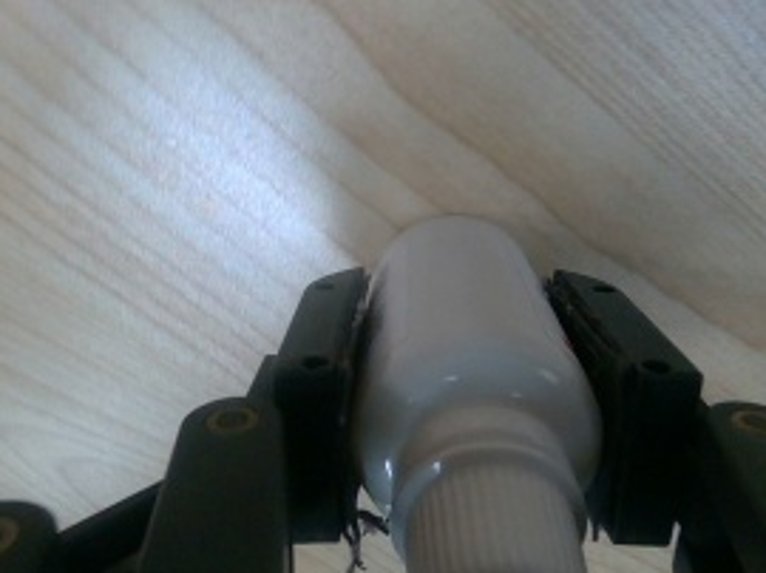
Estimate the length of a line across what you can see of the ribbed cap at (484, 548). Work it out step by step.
True size ≈ 1.8 cm
Opposite edges: (404, 548), (580, 548)
Size in the image = 580 - 404 = 176 px
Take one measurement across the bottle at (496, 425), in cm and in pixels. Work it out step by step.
True size ≈ 3.1 cm
Opposite edges: (353, 425), (600, 425)
Size in the image = 600 - 353 = 247 px
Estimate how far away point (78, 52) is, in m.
0.10
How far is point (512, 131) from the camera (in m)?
0.11
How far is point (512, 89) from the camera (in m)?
0.10
